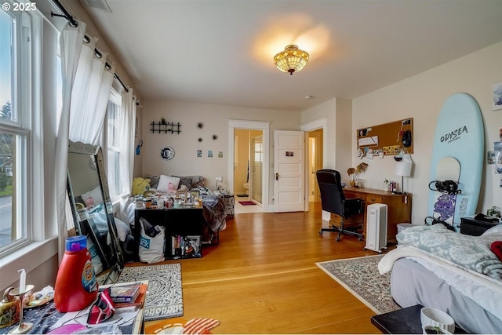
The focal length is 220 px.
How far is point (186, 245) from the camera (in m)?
2.838
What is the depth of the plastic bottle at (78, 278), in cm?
97.1
